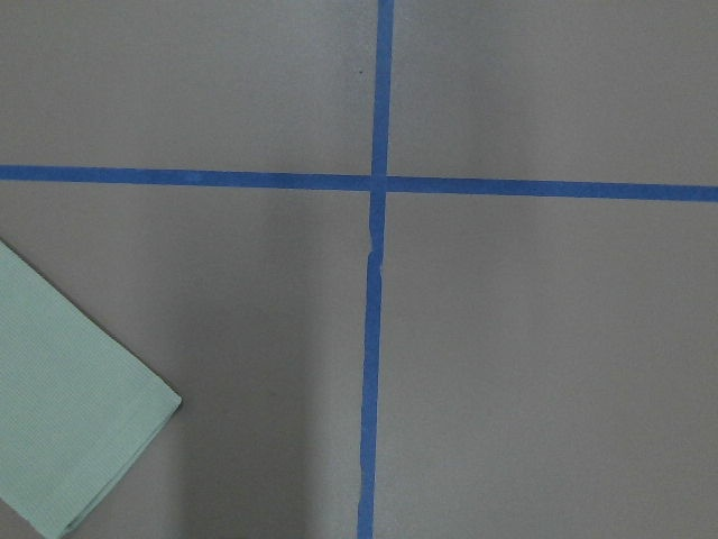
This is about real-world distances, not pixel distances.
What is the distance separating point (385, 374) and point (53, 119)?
0.275m

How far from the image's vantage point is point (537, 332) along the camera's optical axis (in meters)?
0.331

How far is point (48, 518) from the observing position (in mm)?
336

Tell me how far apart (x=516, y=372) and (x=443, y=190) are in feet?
0.411

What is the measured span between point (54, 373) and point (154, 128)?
173 millimetres

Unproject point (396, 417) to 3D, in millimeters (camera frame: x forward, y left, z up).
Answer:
(332, -23, -96)

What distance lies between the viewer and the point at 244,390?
0.335 m

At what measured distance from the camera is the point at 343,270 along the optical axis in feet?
1.099

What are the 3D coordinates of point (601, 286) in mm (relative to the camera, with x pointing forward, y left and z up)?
(330, -154, -12)

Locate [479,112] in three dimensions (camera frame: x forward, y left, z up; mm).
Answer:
(334, -77, 100)

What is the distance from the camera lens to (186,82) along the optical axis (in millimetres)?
340

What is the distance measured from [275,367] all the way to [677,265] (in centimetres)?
26.5

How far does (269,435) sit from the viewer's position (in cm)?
33.4

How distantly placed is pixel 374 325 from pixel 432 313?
0.038 meters

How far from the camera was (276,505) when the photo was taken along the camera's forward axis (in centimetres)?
33.3

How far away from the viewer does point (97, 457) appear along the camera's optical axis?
33.6 cm

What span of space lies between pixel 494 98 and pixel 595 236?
0.110m

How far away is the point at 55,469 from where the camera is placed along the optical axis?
33.6 centimetres
